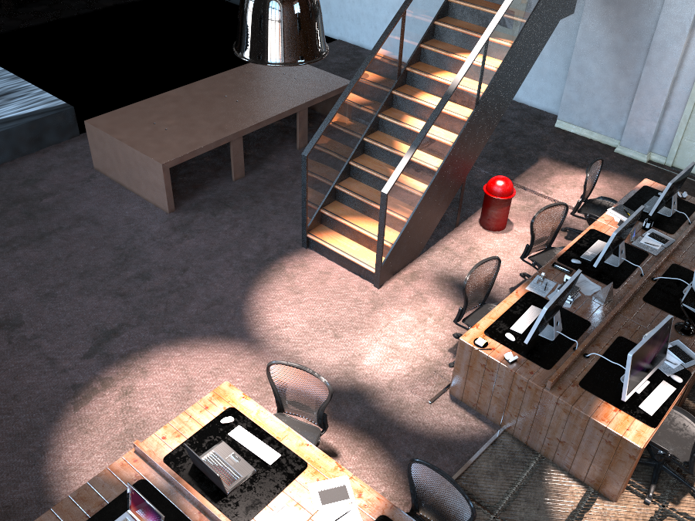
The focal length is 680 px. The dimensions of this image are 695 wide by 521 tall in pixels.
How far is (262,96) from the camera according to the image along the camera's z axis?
10.1 m

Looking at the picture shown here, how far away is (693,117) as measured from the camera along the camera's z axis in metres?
9.91

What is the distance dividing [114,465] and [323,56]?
135 inches

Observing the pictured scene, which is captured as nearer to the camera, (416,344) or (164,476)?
(164,476)

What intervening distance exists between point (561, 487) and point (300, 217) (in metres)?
4.68

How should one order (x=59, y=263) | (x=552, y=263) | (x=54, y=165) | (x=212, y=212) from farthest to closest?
1. (x=54, y=165)
2. (x=212, y=212)
3. (x=59, y=263)
4. (x=552, y=263)

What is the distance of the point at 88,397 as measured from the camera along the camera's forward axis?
6421mm

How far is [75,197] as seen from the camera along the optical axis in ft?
29.8

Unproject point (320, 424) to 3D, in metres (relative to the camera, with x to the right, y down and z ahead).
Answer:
(-0.22, 1.35, 5.61)

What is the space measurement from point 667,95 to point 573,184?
6.28 ft

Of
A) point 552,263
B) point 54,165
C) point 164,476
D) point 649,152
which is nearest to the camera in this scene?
point 164,476

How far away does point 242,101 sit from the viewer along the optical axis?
9.93 meters

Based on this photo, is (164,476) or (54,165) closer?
(164,476)

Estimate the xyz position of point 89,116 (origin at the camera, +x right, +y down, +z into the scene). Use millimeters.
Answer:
(-4102, -2282, 10984)

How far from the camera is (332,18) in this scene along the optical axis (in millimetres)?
14072

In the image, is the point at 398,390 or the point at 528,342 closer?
the point at 528,342

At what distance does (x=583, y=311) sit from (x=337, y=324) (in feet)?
8.26

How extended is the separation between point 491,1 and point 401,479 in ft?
19.2

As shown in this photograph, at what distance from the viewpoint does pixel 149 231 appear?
8532 mm

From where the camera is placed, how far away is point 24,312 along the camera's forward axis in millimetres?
7297

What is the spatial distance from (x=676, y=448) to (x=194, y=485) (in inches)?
153

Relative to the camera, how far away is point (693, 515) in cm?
565

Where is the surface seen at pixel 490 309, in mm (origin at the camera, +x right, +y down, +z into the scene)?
(1451, 500, 6901)
